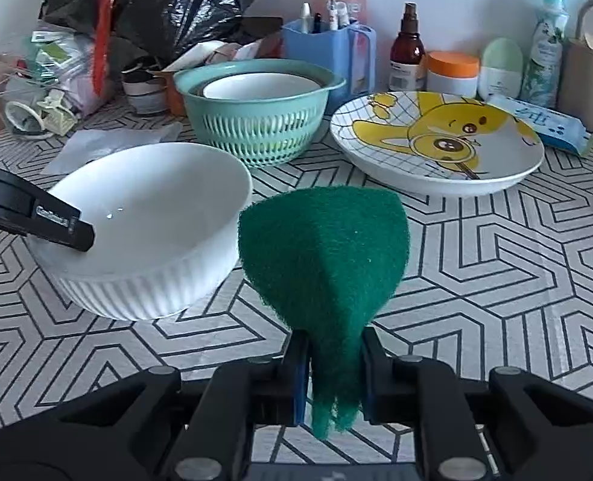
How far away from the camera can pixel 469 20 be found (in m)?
0.507

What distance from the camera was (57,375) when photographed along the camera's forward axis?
23.7cm

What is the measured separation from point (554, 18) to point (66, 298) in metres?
0.583

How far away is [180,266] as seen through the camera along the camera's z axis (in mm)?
213

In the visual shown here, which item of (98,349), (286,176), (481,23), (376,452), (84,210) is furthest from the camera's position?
(481,23)

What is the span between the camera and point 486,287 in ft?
0.918

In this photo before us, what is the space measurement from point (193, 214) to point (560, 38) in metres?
0.479

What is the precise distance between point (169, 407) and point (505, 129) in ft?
1.456

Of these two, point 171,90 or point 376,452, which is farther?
point 171,90

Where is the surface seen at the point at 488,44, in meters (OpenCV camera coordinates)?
(0.245, -0.254, 0.505)

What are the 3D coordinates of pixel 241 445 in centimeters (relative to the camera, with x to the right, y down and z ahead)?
(-0.9, 3.2, 6.4)

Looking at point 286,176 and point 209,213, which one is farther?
point 286,176

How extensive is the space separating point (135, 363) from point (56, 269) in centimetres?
7.3

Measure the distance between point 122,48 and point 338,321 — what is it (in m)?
0.525

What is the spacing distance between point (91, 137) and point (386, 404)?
0.503 meters

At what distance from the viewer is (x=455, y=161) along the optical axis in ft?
1.308

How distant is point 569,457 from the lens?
5.1 cm

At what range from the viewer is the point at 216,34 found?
0.484 meters

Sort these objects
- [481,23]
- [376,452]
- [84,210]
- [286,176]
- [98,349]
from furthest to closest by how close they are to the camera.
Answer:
[481,23] > [286,176] > [84,210] > [98,349] > [376,452]

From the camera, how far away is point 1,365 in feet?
0.788

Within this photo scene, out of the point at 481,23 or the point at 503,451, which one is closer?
the point at 503,451

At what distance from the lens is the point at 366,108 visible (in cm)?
46.0

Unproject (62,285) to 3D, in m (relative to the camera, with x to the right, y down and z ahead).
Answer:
(-0.122, 0.024, 0.211)
